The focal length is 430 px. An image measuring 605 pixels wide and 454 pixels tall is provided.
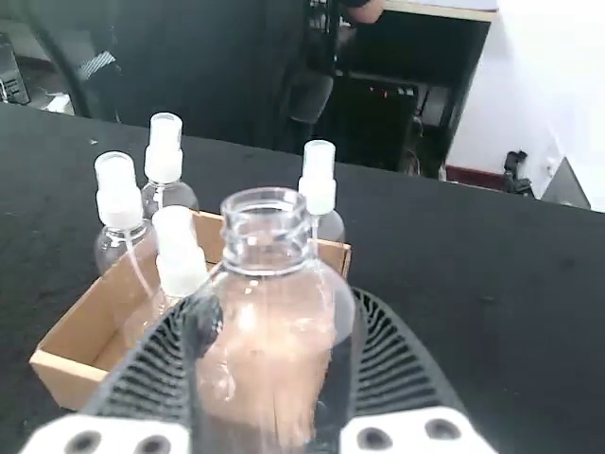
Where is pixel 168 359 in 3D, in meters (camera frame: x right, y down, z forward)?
(-0.029, 0.031, 0.096)

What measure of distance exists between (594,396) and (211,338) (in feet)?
0.95

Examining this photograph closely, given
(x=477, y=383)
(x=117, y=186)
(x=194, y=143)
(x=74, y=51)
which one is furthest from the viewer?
(x=74, y=51)

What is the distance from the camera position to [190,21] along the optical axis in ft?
2.04

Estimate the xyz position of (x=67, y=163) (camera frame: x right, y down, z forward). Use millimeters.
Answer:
(-238, -62, 447)

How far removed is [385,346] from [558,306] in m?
0.30

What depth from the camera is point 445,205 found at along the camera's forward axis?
0.42 meters

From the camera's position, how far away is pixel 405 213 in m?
0.41

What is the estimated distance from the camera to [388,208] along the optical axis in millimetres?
414

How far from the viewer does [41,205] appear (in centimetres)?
39.0

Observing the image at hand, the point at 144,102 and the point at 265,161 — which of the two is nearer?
the point at 265,161

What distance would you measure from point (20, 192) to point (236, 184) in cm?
20.2

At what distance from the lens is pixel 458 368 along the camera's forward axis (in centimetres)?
29.1

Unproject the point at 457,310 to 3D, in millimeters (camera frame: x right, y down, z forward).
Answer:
(122, 67, 327)

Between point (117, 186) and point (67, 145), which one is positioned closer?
point (117, 186)

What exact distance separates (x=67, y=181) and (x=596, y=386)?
0.47m

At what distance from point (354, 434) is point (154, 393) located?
0.04m

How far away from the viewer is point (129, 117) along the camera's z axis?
72.5 centimetres

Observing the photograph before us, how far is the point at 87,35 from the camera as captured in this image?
0.64m

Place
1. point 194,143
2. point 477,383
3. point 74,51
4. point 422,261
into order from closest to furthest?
1. point 477,383
2. point 422,261
3. point 194,143
4. point 74,51

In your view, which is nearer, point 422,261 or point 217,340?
point 217,340

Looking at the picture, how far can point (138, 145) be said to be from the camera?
47.7 cm
